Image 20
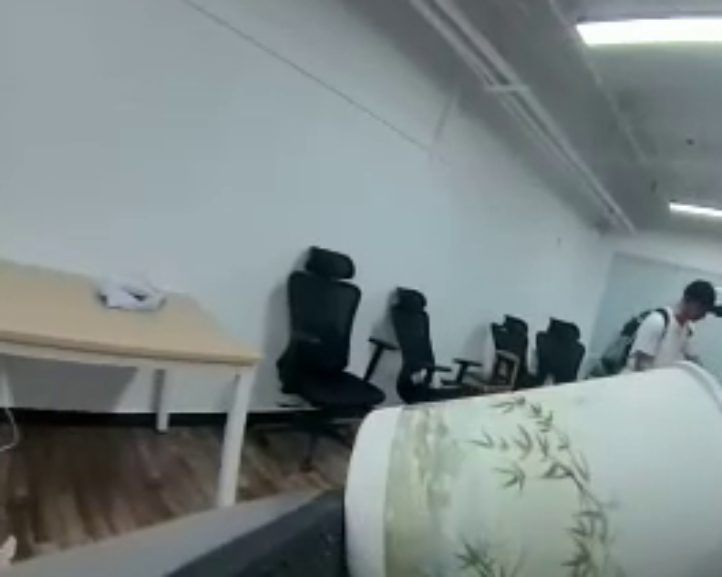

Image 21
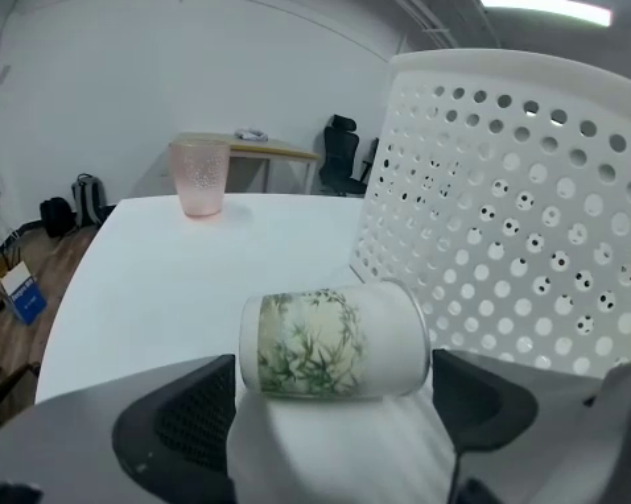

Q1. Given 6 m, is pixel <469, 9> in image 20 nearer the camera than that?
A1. Yes.

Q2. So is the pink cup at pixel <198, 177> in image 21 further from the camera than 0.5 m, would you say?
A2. No.

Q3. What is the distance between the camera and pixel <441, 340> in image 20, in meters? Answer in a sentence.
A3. I'd estimate 3.68 m.

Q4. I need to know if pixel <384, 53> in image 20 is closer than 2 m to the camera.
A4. No.

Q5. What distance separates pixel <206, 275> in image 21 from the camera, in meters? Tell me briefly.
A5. 0.18 m, roughly.

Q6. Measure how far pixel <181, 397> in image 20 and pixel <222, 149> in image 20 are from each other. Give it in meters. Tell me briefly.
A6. Somewhere around 1.36 m.

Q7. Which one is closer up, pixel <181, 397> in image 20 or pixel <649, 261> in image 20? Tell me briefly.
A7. pixel <181, 397> in image 20

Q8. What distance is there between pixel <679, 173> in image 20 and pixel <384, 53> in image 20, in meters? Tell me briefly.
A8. About 4.35 m, straight-line.

